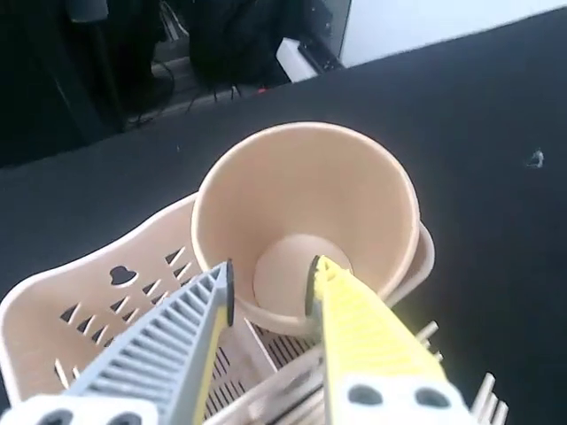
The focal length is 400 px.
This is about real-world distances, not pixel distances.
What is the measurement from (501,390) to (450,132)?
235 millimetres

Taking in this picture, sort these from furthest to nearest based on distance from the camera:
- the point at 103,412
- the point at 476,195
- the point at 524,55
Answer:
the point at 524,55 > the point at 476,195 > the point at 103,412

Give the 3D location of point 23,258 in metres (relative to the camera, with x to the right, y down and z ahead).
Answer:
(-0.204, 0.041, 0.329)

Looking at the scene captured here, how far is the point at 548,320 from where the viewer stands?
29.8cm

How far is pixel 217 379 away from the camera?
27.6cm

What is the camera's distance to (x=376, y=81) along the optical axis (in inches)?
17.32

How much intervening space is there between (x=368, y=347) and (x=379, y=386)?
0.015 m

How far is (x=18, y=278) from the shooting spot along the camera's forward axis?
0.319m

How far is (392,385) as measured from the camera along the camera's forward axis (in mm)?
77

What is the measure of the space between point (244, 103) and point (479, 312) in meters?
0.290

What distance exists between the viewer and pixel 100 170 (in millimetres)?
377

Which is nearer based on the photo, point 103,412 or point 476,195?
point 103,412

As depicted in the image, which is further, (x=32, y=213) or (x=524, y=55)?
(x=524, y=55)

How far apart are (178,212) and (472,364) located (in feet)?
0.748

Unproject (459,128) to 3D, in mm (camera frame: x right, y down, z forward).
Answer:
(184, -78, 401)

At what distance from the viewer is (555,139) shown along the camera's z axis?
1.290 ft

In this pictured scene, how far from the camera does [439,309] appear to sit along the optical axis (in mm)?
302
